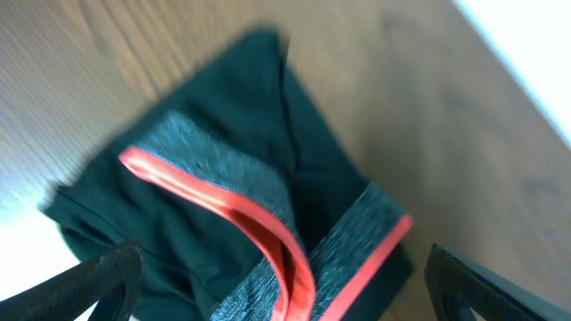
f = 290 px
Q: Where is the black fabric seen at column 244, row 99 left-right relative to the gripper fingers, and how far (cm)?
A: left by 3.3 centimeters
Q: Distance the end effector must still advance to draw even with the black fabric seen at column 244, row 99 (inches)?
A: approx. 6.8 inches
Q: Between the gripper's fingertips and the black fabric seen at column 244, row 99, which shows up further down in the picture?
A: the gripper's fingertips
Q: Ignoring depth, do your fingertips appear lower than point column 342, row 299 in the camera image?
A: no
